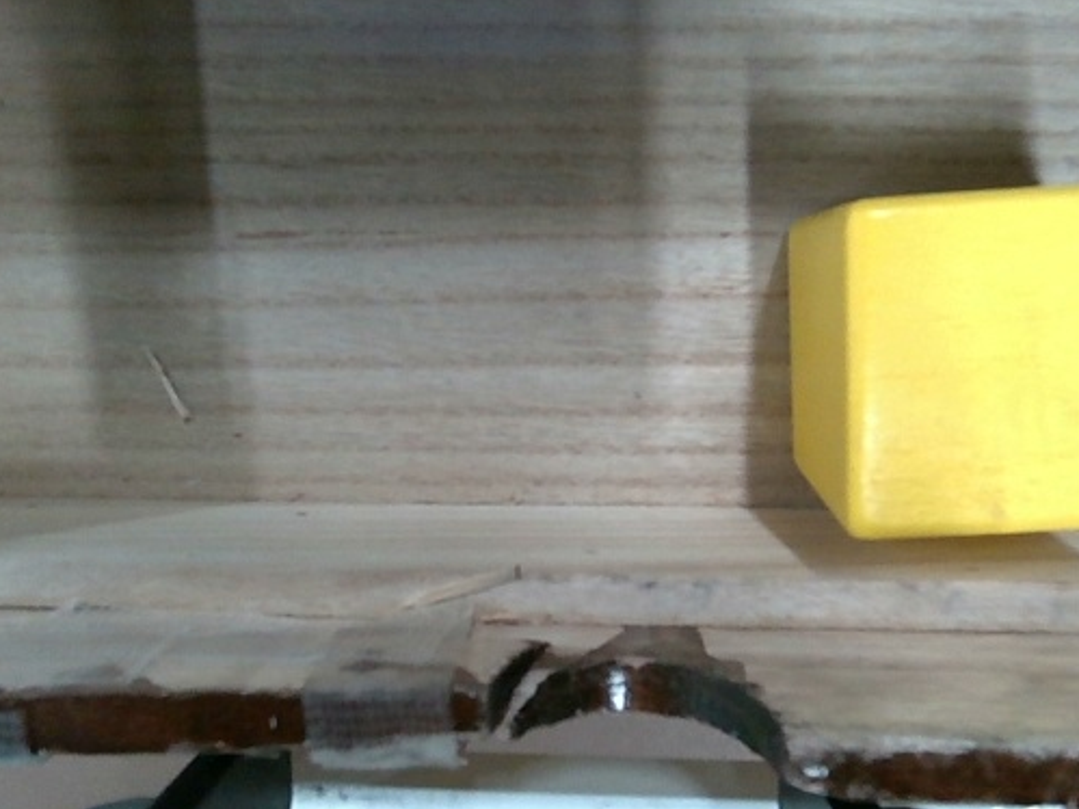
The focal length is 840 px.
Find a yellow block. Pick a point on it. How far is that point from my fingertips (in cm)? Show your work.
Where the fingertips would meet: pixel (535, 750), depth ≈ 16.4 cm
Yellow block: pixel (1002, 342), depth ≈ 11.5 cm
Forward = object depth − fingertip depth = 11.5 − 16.4 = -4.9 cm
Right of the fingertips ≈ 6.7 cm
Down from the fingertips ≈ -7.5 cm
Total distance = √(forward² + right² + down²) = √((-4.9)² + 6.7² + (-7.5)²) = 11.2 cm
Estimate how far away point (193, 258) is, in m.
0.171
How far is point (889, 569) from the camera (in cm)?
13.9
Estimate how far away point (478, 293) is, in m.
0.169
